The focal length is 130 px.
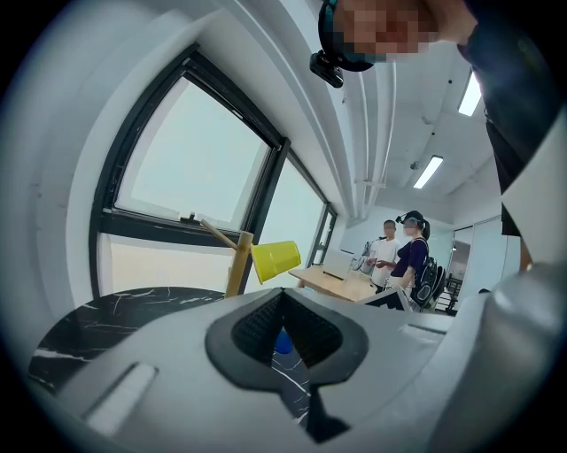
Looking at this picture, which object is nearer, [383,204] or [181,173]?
[181,173]

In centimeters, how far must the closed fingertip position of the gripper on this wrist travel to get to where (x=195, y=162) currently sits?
79.1

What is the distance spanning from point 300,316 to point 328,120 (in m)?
1.30

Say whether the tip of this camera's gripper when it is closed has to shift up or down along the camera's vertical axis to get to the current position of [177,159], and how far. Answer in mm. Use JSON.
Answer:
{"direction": "up", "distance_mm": 372}

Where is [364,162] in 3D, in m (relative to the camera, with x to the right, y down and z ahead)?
(0.892, -0.671, 1.269)

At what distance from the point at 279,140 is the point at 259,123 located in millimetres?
264

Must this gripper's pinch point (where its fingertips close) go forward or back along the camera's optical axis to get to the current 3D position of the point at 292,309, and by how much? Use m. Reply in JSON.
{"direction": "back", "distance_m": 0.022}

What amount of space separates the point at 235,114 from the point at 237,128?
0.346 ft

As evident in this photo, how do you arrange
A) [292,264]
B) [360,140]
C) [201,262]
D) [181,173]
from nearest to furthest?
1. [292,264]
2. [181,173]
3. [201,262]
4. [360,140]

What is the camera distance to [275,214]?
51.14 inches

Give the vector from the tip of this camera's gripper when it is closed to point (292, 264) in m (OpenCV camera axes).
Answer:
(0.008, 0.019, 0.112)

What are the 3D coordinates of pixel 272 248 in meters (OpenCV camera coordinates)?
(-0.019, 0.042, 0.219)

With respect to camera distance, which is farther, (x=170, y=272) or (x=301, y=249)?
(x=301, y=249)

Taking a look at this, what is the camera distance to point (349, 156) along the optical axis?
50.44 inches

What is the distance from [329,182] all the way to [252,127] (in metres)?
1.20

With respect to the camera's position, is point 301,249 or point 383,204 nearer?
point 301,249

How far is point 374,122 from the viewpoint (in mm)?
810

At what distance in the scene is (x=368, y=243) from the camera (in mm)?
2932

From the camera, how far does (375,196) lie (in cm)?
207.0

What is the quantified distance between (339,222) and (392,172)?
2062mm

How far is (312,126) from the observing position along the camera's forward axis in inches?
31.90

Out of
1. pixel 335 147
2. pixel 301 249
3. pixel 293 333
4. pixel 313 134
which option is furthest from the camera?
pixel 301 249

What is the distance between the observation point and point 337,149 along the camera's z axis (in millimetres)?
1235

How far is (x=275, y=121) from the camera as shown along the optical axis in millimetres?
851

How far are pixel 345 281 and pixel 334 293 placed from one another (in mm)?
435

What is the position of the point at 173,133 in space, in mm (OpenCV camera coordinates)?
(-538, -439, 463)

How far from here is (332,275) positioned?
1304 mm
